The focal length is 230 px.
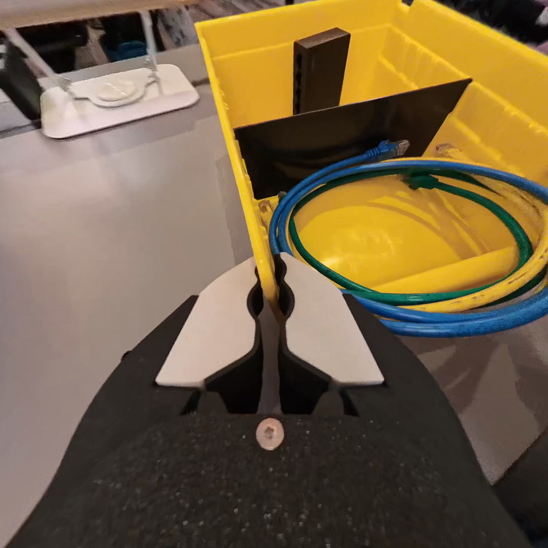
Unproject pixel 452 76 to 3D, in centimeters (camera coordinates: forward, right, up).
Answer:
(20.0, 15.5, 17.2)

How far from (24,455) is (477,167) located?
36.3cm

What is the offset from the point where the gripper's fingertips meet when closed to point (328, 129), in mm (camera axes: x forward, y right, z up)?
(49, 47, 110)

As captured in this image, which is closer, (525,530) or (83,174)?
(525,530)

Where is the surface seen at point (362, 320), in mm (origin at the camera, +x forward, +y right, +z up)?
(82, 32, -16)

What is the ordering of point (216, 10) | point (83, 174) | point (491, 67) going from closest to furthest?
point (491, 67) < point (83, 174) < point (216, 10)

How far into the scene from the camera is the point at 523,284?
114mm

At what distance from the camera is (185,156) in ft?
0.988

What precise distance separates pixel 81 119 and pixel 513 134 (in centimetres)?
50.3

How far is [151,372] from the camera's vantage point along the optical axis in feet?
0.213

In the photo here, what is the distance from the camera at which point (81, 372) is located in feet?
0.569

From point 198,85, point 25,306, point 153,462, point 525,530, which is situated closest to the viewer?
point 153,462

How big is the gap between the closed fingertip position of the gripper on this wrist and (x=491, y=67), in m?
0.224

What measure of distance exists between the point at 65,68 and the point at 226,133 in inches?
86.66

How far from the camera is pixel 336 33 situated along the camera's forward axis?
0.745 ft

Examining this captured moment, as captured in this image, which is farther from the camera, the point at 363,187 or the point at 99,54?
the point at 99,54

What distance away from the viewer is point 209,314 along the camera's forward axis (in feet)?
0.277

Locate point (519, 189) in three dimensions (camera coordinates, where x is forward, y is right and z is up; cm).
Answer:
(15.8, 16.9, 5.8)

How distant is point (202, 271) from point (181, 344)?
15.0 centimetres

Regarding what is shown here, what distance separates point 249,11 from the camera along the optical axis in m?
2.640

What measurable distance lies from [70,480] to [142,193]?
283 mm

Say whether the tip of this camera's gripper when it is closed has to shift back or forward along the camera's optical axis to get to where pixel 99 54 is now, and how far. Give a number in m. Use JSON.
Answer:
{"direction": "forward", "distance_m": 1.791}

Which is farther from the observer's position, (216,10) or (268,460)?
(216,10)

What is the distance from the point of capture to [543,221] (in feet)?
0.459

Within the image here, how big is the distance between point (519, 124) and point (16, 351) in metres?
0.413

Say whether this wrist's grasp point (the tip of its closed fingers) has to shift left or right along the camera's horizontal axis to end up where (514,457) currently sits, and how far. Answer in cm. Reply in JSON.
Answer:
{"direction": "right", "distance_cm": 15.4}

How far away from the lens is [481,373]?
0.170 m
